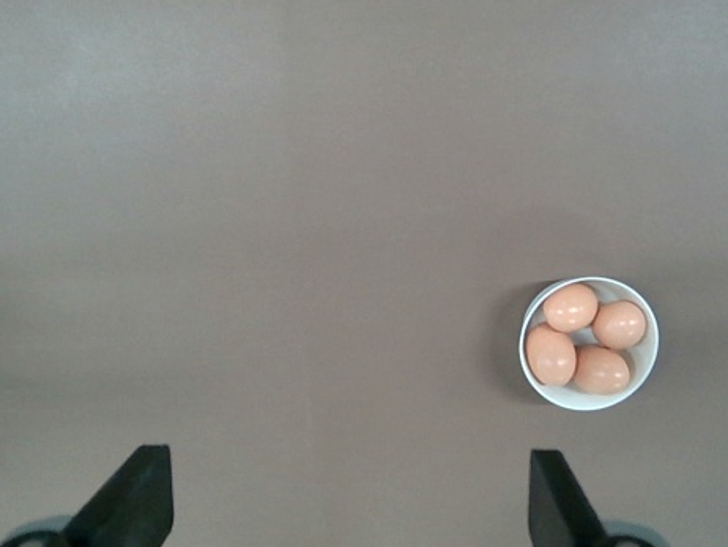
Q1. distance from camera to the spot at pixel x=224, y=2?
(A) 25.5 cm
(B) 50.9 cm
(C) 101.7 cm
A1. B

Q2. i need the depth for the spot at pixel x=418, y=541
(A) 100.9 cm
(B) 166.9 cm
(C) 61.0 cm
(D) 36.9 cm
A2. C

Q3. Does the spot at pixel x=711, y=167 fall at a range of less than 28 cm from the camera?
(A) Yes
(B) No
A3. B

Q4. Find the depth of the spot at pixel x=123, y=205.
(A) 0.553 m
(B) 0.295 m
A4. A

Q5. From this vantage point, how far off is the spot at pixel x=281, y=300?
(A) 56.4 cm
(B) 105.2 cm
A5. A

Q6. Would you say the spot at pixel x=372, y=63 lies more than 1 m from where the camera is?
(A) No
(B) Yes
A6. A

